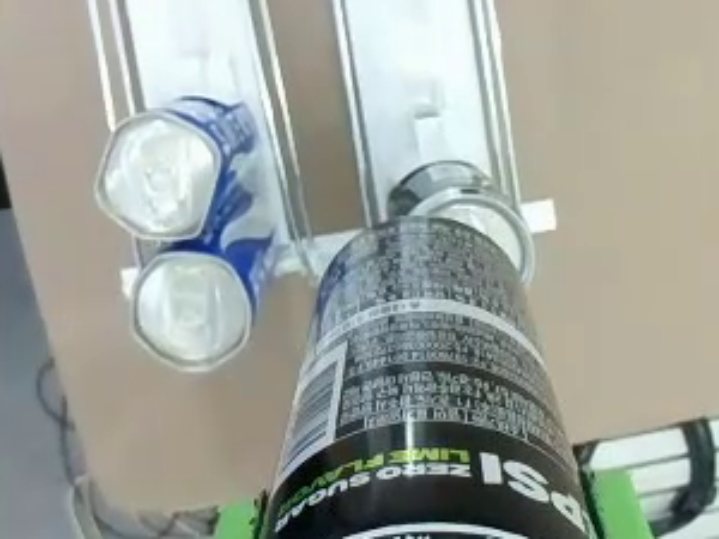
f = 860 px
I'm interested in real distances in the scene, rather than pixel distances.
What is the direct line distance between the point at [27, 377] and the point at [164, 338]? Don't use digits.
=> One hundred twenty-four centimetres
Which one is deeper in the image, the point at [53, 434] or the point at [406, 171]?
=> The point at [53, 434]
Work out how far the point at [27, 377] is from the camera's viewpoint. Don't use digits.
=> One hundred forty-seven centimetres
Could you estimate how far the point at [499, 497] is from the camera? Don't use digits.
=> Eleven centimetres
